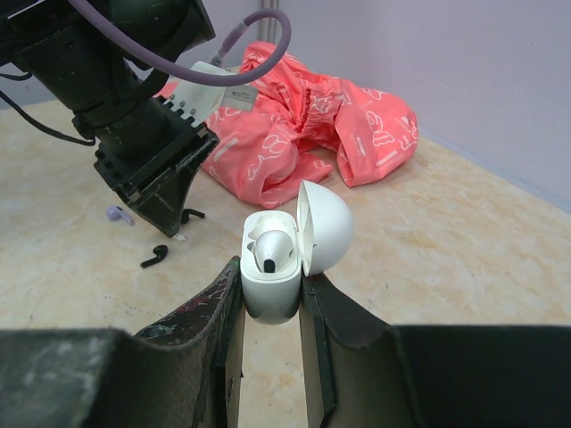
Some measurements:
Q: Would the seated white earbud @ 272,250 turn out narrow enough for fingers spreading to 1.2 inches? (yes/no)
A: Yes
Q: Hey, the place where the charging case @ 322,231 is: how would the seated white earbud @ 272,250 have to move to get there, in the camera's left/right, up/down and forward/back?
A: Right 0.6 inches, up 0.2 inches, back 0.2 inches
